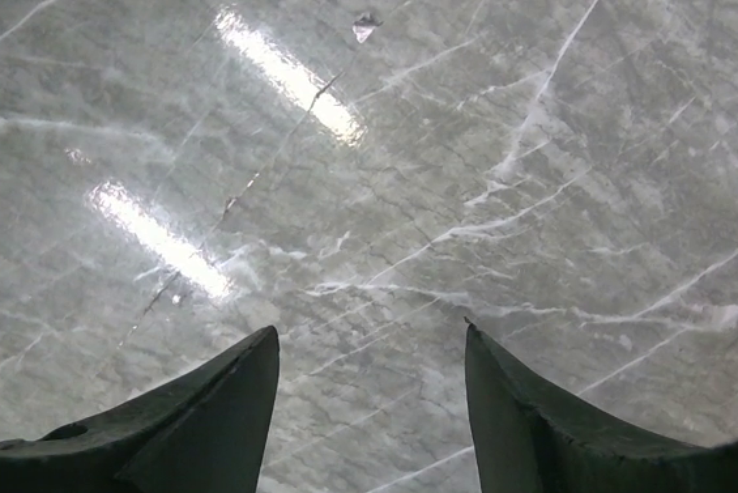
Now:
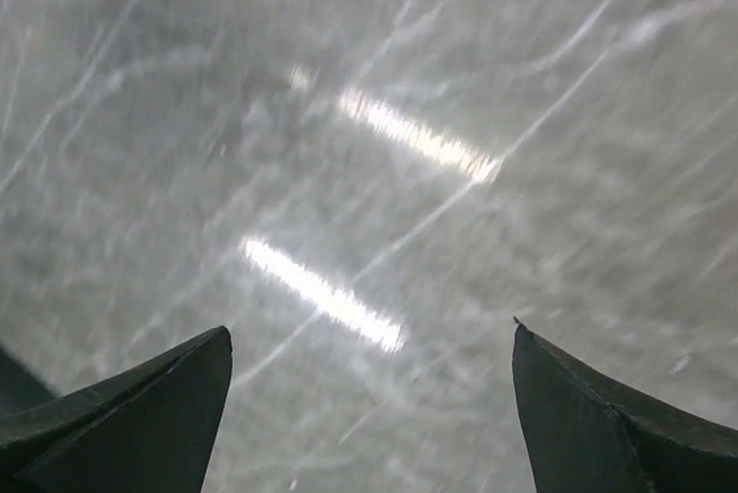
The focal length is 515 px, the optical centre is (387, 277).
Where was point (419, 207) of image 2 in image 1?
[446, 440]
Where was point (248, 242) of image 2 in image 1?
hidden
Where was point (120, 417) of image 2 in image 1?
on the gripper
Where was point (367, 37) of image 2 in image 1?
[424, 214]
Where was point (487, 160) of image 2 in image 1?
hidden
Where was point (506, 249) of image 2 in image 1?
out of view
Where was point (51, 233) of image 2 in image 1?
out of view
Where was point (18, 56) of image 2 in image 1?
out of view
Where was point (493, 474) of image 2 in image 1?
out of view
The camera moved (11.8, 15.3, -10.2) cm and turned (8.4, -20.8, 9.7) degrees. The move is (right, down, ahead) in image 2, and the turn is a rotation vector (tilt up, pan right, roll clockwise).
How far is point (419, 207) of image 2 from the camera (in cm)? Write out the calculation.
In image 1: (446, 440)
Lens distortion: small
With the camera's turn undone = (446, 440) rotated by (-8.4, 20.8, -9.7) degrees = (705, 524)
Parallax in y = 524 - 207 = 317 px
Pixels from centre = 524 - 277 = 247 px
Depth = (focal length × move down - pixels from centre × move ahead) / parallax = (515 × 15.3 - 247 × (-10.2)) / 317 = (7879.5 - (-2519.4)) / 317 = 10398.9 / 317 = 32.8 cm
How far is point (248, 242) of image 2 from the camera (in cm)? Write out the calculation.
In image 1: hidden, so can't triangulate
Depth ≈ 37.1 cm
